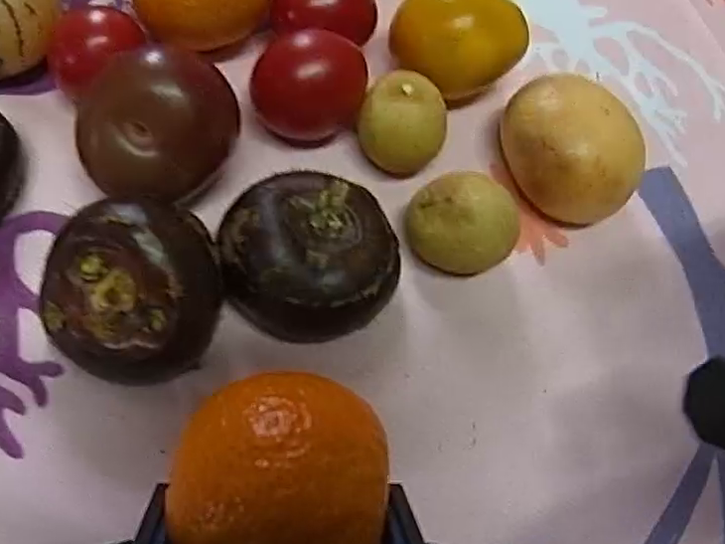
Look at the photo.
Question: Is the dark purple fruit seen at 312,261 narrow enough to fit in a gripper that opens to 70 millimetres?
Answer: Yes.

Question: Does the tan fruit seen at 571,144 appear to the left or to the right of the dark purple fruit seen at 312,261 in the frame?
Answer: Right.

Question: Assuming the tan fruit seen at 571,144 stays put, should the dark purple fruit seen at 312,261 be carried down or up in the picture to reach it?
Answer: Up.

